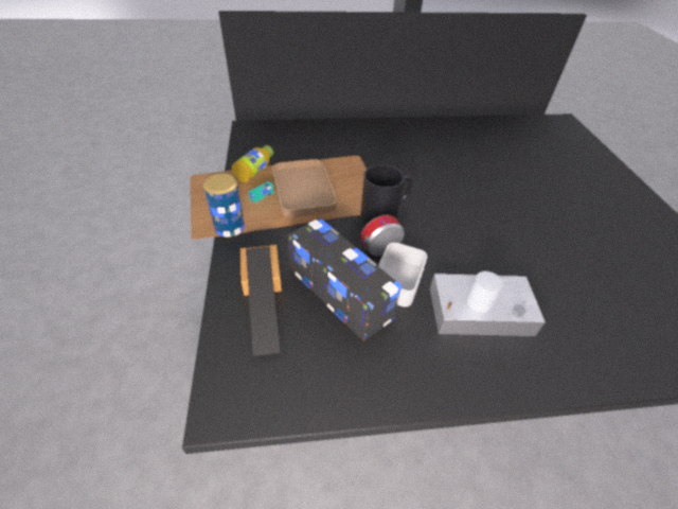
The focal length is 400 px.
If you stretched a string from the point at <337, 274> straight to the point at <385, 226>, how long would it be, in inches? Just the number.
6.5
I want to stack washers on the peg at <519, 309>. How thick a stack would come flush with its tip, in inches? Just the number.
0.4
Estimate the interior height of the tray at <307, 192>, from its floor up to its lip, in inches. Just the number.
0.7
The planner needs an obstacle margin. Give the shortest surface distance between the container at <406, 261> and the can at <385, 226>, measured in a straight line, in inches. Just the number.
0.3
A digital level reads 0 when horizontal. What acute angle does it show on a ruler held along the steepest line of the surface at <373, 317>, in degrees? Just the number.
90
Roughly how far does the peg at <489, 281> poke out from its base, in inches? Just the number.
2.2
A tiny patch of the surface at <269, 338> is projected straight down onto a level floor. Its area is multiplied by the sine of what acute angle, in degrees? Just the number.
73
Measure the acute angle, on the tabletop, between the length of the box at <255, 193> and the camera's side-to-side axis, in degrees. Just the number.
45
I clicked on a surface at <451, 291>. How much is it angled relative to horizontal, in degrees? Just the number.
0
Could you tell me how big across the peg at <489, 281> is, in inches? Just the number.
1.7
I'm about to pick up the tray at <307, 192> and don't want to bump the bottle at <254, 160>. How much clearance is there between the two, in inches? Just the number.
0.8
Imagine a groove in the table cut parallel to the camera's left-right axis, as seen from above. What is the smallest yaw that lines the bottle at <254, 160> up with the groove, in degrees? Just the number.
61
